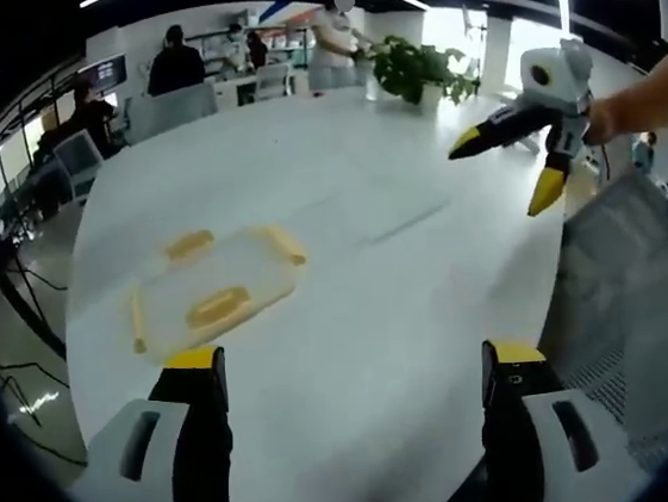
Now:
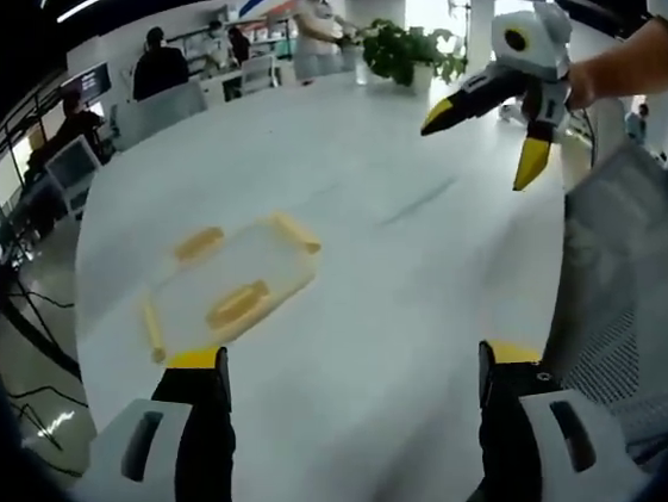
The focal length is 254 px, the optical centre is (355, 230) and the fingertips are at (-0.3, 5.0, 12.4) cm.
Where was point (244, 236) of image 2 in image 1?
[234, 242]
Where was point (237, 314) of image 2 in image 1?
[217, 316]
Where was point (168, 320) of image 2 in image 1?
[153, 314]
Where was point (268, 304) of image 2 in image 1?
[249, 309]
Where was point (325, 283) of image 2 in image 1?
[307, 294]
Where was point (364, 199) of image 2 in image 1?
[359, 215]
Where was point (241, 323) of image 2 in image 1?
[220, 325]
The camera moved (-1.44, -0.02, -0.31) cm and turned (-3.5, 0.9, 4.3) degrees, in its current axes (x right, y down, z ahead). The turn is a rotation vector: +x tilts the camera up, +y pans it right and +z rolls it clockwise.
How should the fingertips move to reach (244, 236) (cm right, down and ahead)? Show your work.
In image 1: (234, 242)
Lens distortion: too large to triangulate
Depth by eye ≈ 27.5 cm
Right of the camera ≈ -12.8 cm
Down from the camera ≈ 0.7 cm
Offset = (right, down, depth) − fingertips = (-12.8, 0.7, 27.5) − (-0.3, 5.0, 12.4) = (-12.5, -4.3, 15.1) cm
Is that point where the fingertips would close? no
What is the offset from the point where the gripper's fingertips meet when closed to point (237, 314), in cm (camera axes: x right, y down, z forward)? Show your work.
In image 1: (217, 316)
Lens distortion: too large to triangulate
Depth by eye ≈ 17.8 cm
Right of the camera ≈ -9.3 cm
Down from the camera ≈ 6.6 cm
Offset = (right, down, depth) − fingertips = (-9.3, 6.6, 17.8) − (-0.3, 5.0, 12.4) = (-9.0, 1.6, 5.4) cm
Is that point where the fingertips would close? no
